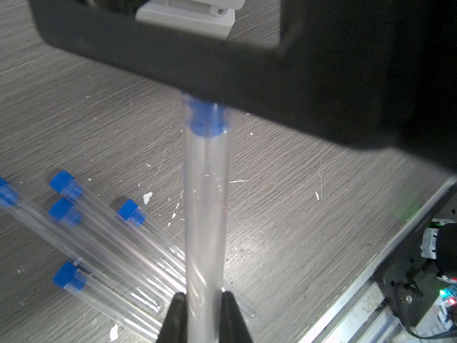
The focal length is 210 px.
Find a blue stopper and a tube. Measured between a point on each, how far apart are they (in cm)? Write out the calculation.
Blue stopper: pixel (65, 277), depth ~ 16.6 cm
Tube: pixel (139, 219), depth ~ 18.5 cm
Offset in the image plane ~ 6.6 cm
Depth offset = 18.5 - 16.6 = 1.9 cm
Straight-line distance = sqrt(offset in the image plane**2 + depth offset**2) = sqrt(6.6**2 + 1.9**2) = 6.9 cm
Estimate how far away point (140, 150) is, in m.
0.195
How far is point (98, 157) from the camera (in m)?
0.185
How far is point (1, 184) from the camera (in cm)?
15.9
